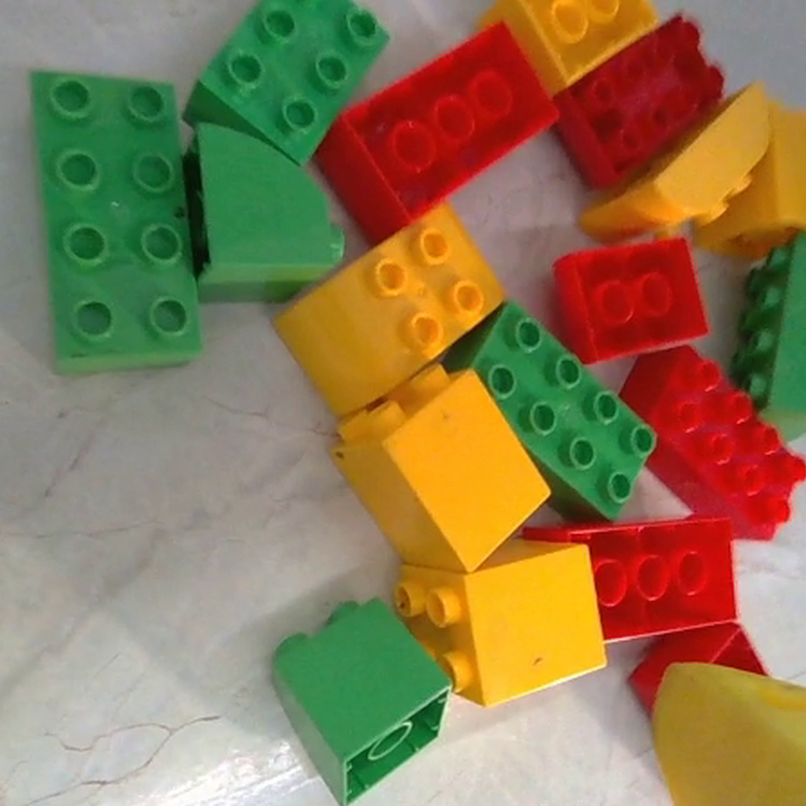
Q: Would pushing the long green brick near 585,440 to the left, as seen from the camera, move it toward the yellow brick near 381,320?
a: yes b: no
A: a
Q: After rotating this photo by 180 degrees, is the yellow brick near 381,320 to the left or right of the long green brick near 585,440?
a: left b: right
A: b
